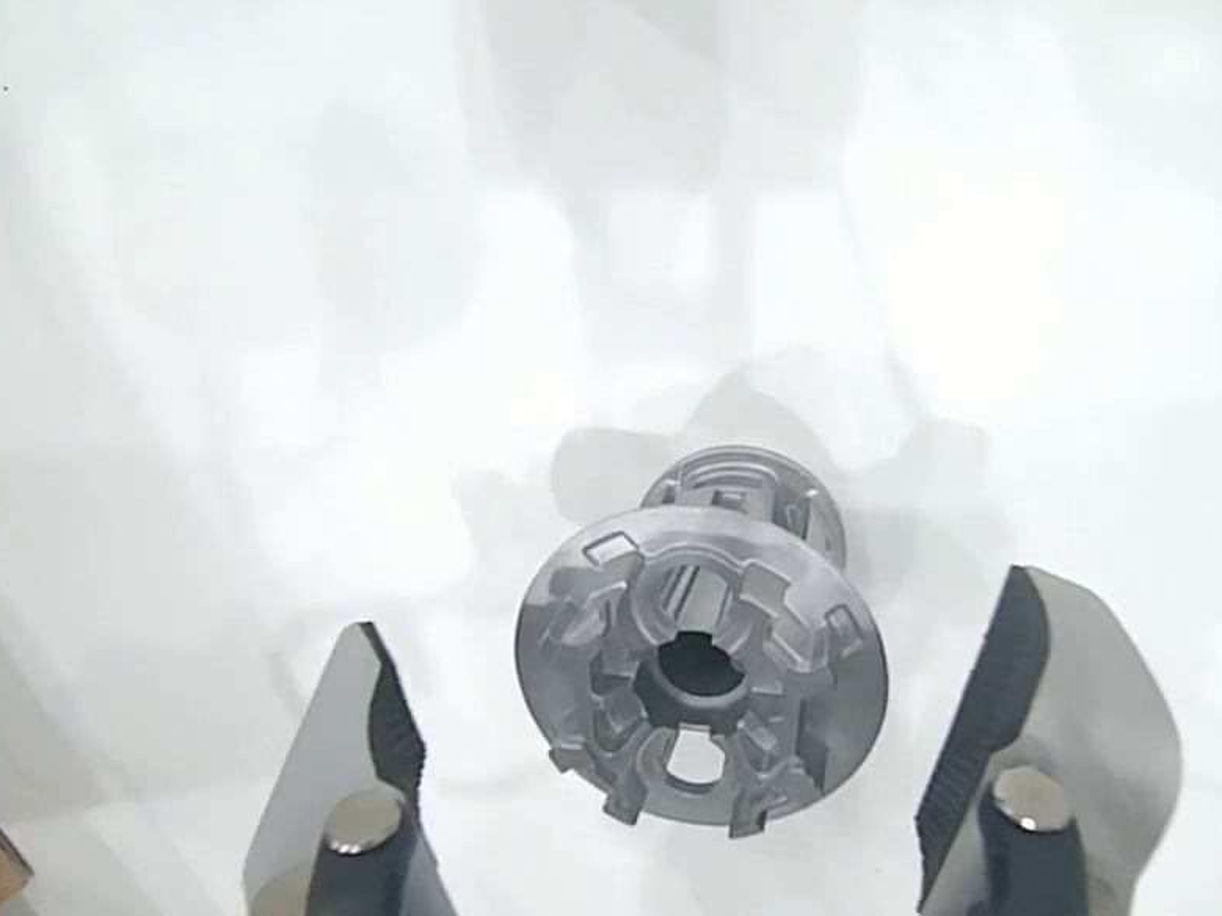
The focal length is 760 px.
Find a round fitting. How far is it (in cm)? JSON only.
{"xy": [698, 651], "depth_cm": 11.2}
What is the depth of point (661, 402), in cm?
15.2
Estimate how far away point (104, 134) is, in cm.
14.5
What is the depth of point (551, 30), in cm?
12.4
